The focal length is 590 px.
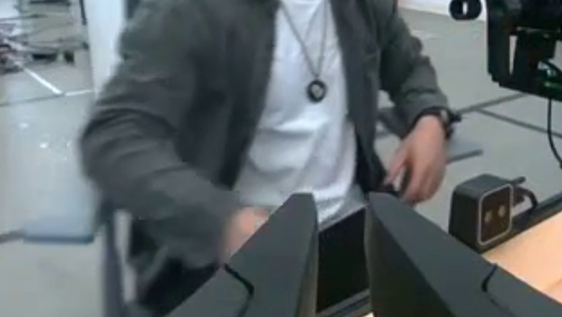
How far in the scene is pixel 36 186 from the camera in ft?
7.797

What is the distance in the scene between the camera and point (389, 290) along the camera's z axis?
3.62 inches

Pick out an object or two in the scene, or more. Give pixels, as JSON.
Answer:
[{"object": "person", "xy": [263, 94]}]

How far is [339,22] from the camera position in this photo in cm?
71.2

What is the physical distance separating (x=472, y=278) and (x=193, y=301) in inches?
1.34

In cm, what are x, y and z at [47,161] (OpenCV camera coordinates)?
(-103.2, 0.9, 261.8)

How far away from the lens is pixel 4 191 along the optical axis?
2.343 m

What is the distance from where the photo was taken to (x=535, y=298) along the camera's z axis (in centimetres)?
6.8

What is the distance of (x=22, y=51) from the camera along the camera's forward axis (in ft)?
13.718

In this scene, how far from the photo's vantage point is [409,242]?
8.6 centimetres

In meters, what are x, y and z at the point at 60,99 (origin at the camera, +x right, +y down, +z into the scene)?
(-1.273, -0.342, 3.390)

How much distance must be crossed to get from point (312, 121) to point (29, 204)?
1852mm

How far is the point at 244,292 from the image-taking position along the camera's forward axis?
2.74 inches
